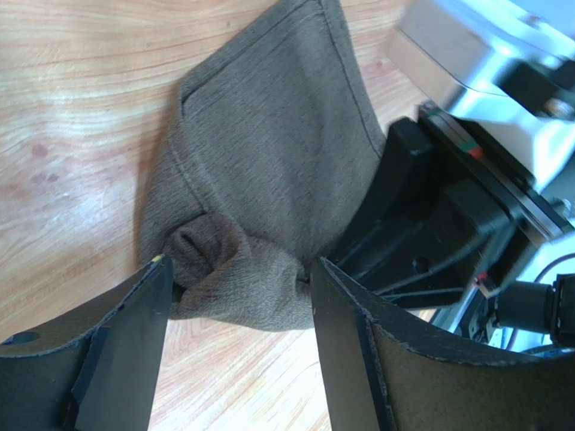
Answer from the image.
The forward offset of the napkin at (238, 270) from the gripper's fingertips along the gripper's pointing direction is 1.6 cm.
